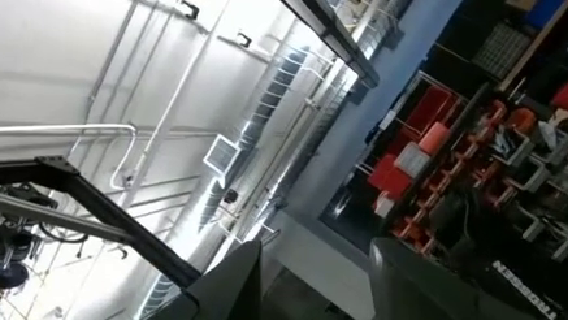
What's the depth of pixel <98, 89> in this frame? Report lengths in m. 2.68 metres.
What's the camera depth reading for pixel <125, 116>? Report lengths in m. 3.03 metres.
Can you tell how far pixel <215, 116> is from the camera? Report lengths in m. 4.06 metres.
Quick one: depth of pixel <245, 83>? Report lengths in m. 4.16 metres.
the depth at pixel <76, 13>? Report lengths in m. 2.25 metres.
